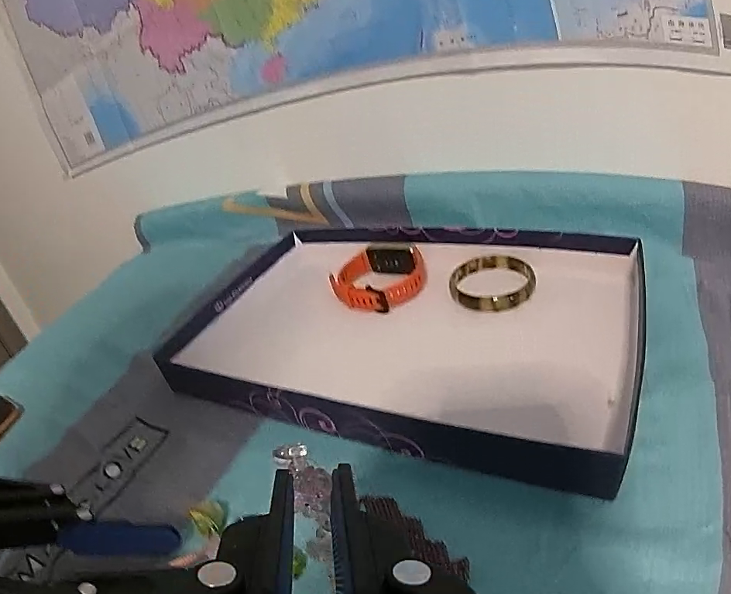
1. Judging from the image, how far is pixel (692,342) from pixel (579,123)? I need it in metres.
~0.205 metres
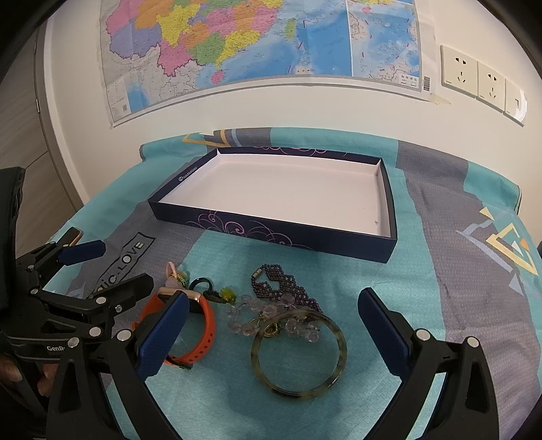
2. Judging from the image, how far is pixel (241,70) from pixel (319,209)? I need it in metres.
~0.342 metres
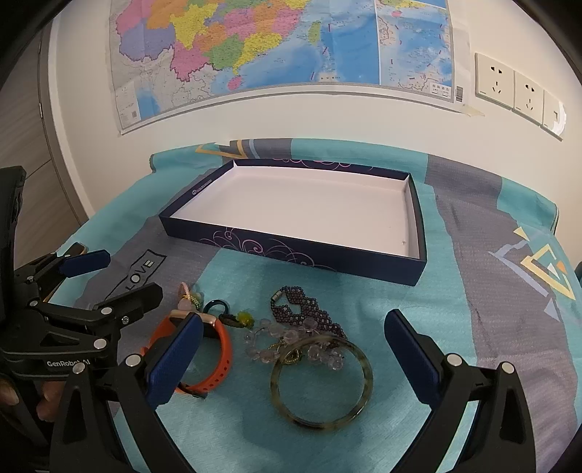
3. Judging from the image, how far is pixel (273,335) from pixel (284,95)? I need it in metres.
~0.402 metres
